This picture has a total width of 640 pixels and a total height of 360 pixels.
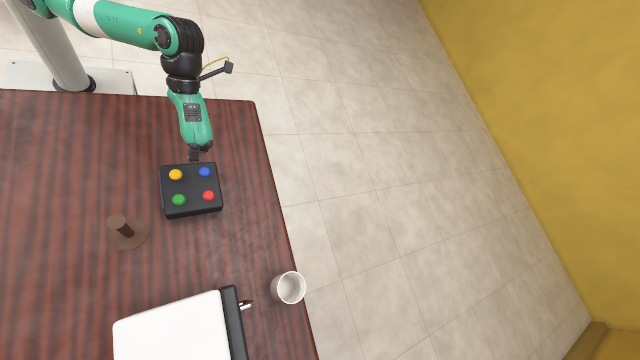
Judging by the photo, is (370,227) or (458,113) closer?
(370,227)

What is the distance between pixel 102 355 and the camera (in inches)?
22.71

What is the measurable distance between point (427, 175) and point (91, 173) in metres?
2.618

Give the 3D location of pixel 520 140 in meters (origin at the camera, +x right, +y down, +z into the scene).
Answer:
(2.711, -0.534, 3.298)

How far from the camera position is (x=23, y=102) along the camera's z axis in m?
0.696

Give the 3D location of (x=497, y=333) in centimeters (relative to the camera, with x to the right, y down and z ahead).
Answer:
(158.4, 137.0, 217.6)

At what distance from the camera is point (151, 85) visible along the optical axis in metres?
1.680

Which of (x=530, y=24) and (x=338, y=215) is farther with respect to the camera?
(x=530, y=24)

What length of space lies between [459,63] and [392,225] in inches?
127.70

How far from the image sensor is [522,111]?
3243 millimetres

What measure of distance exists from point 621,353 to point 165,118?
4.233 meters

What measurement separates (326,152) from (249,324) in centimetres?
157.0

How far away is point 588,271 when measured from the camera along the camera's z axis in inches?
113.33

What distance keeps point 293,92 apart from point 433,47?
295.7cm

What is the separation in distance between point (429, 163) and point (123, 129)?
104.48 inches

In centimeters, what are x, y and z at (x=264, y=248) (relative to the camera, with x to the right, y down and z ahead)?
(-18.9, 23.3, 82.9)

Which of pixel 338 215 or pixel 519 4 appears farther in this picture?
pixel 519 4

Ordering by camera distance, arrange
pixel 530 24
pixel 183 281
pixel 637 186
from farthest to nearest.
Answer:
pixel 530 24, pixel 637 186, pixel 183 281

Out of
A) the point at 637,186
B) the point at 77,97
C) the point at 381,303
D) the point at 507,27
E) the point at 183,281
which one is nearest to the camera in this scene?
the point at 183,281

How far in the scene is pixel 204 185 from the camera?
76.5cm

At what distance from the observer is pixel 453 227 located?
2.462 meters

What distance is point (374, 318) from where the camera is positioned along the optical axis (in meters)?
1.733

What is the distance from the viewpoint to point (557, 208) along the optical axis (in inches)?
120.16
